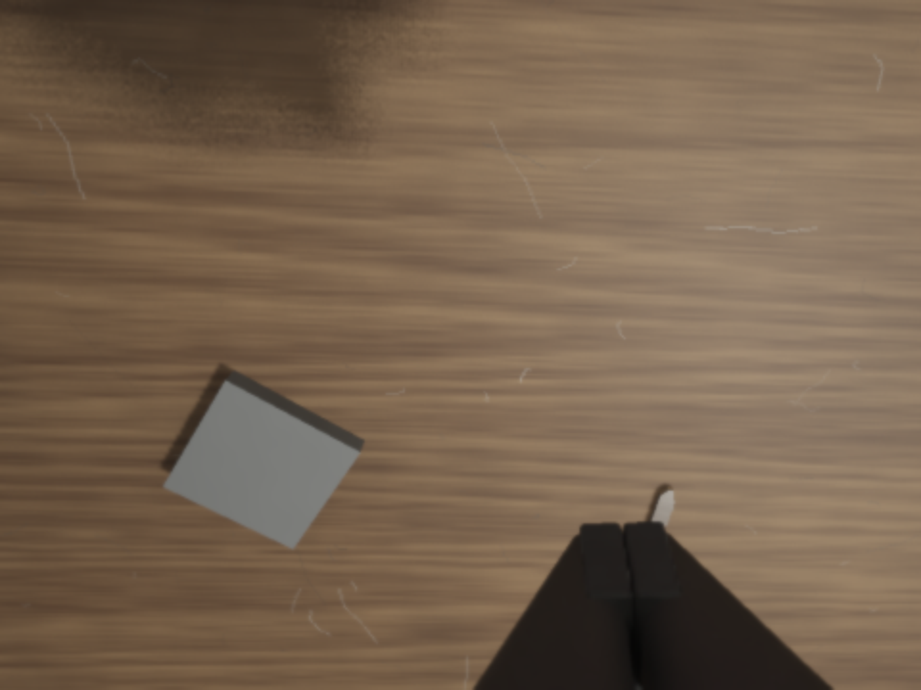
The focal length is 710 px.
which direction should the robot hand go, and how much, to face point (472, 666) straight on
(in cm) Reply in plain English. Needs 4.0 centimeters to the left and 16.6 centimeters down to point at point (472, 666).
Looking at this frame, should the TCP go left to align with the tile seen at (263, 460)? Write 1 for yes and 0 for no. 1
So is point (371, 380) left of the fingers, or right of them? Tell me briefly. Easy: left.
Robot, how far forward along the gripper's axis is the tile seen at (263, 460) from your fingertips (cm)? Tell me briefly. Roughly 12.6 centimeters.
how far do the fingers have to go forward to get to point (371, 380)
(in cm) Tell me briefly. Around 13.4 centimeters forward.
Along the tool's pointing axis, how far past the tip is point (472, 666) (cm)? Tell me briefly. 13.9 centimeters.
